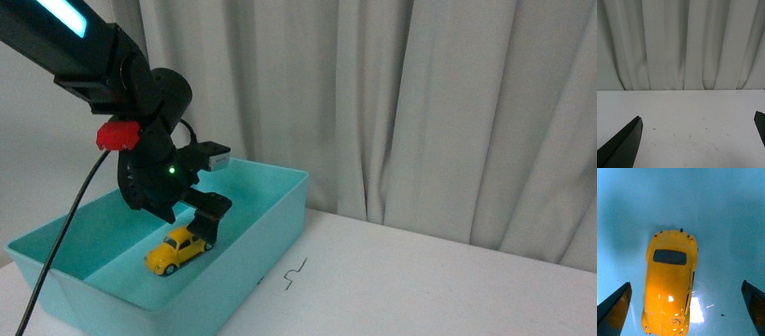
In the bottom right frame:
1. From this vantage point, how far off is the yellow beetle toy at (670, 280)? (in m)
Maybe 0.096 meters.
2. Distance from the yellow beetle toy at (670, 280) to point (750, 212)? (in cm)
Just about 10.2 centimeters.
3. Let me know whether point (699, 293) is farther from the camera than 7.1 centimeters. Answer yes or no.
yes
